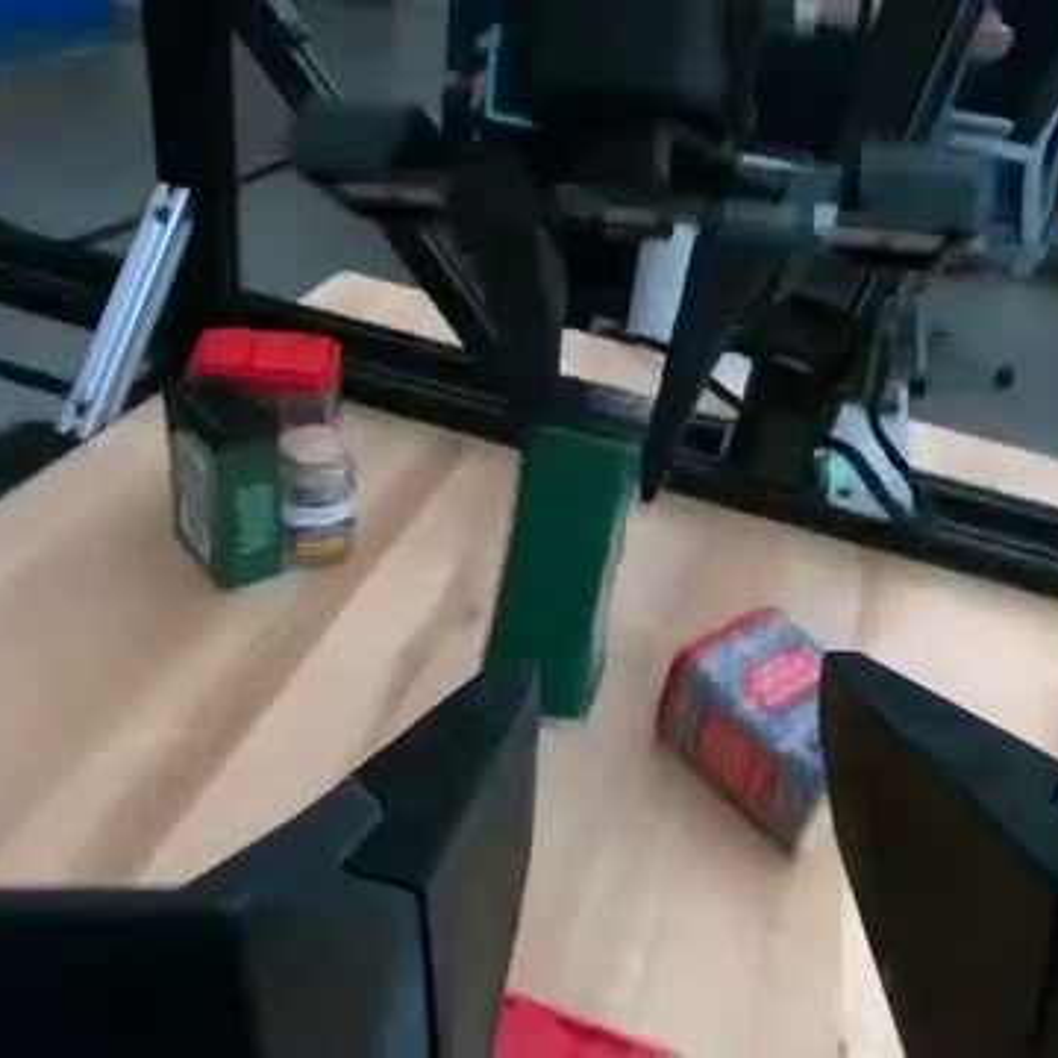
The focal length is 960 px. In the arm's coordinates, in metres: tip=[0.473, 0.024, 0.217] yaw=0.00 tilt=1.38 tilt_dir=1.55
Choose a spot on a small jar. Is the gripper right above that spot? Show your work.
Small jar: at (315, 454)
Where the gripper would land: below the image
Gap right in the image: about -0.115 m
Gap up in the image: about 0.303 m
Image right, in the arm's axes = (cos(yaw), sin(yaw)) = (cos(0.00), sin(0.00)) = (1.000, 0.000)
Image up, in the arm's axes = (-sin(yaw), cos(yaw)) = (0.000, 1.000)
Move = gap right * image right + gap up * image up = -0.115 * (1.000, 0.000) + 0.303 * (0.000, 1.000) = (-0.115, 0.303) m
Target = tip + move = (0.473, 0.024) + (-0.115, 0.303) = (0.358, 0.327) m
Distance to move = sqrt((-0.115)^2 + 0.303^2) = 0.324 m
Lined up (within 0.02 m)? 0.324 >= 0.02, so no
